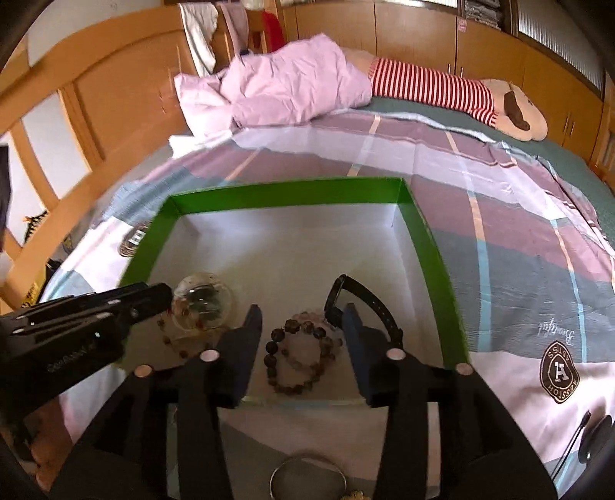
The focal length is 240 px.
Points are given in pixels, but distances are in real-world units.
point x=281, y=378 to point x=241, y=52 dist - 0.95 m.
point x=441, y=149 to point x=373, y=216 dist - 0.33 m.
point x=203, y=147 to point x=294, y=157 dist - 0.21 m.
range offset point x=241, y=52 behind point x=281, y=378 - 0.43 m.
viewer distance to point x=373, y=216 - 0.26 m.
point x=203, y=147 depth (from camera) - 0.44 m.
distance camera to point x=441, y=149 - 0.42 m.
